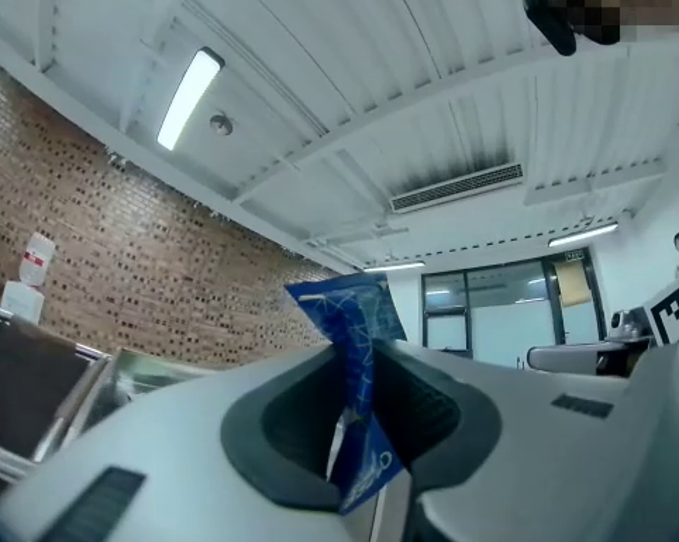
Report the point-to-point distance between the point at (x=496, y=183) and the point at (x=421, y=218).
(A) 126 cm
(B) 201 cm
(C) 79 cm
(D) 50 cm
(A)
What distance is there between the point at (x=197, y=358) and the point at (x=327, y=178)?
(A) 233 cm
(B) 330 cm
(B)
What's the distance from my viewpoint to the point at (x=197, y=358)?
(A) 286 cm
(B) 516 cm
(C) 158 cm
(A)
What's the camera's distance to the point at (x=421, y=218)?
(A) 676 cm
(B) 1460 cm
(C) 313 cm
(C)
